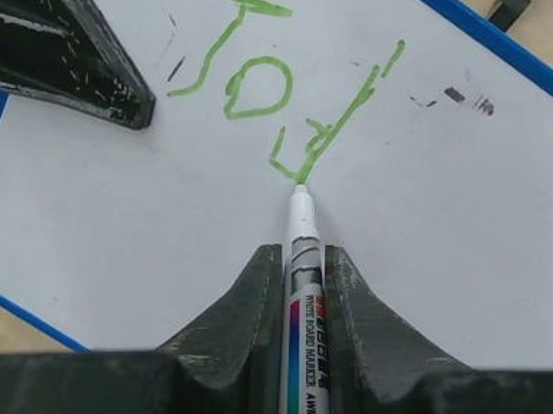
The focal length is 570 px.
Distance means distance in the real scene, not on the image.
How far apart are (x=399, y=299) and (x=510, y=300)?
0.038m

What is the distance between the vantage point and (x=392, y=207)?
18.7 centimetres

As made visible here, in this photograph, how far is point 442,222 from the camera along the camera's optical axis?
0.186 metres

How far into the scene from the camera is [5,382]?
33mm

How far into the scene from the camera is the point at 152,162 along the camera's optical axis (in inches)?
7.93

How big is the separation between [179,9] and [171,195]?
6.5 centimetres

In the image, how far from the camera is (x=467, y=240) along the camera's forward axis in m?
0.186

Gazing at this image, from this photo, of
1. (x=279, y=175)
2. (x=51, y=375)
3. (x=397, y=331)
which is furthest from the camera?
(x=279, y=175)

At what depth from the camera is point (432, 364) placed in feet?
0.257

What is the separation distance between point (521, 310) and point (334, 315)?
0.370ft

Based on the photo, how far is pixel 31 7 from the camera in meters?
0.175

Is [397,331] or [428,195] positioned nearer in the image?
[397,331]

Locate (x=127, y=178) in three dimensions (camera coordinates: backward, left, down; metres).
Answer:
(-0.206, 0.053, -0.010)

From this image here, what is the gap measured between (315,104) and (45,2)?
0.087m

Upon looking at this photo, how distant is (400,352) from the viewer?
0.083 metres

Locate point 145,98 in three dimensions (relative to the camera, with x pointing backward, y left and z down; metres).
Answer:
(-0.184, 0.042, -0.035)

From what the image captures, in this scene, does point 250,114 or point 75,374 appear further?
point 250,114

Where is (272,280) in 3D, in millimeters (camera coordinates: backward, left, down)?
(-115, 1, 15)

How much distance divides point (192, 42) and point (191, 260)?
0.263ft

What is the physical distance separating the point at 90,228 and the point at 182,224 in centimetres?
3.8

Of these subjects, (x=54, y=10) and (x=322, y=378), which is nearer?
(x=322, y=378)

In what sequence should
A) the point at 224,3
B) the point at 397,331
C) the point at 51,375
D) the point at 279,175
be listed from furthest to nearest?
the point at 279,175
the point at 224,3
the point at 397,331
the point at 51,375

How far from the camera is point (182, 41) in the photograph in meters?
0.177
